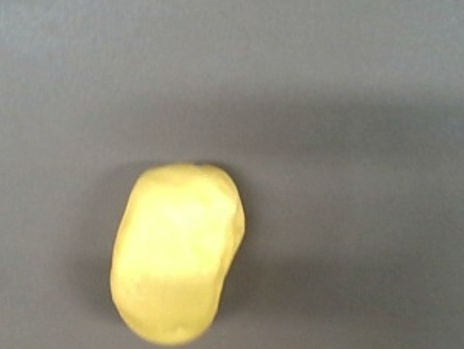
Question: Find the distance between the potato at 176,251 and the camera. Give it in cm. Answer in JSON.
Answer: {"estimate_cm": 28}

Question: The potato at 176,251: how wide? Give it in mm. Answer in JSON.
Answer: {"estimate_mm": 56}

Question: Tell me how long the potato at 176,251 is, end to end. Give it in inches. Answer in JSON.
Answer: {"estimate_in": 4}

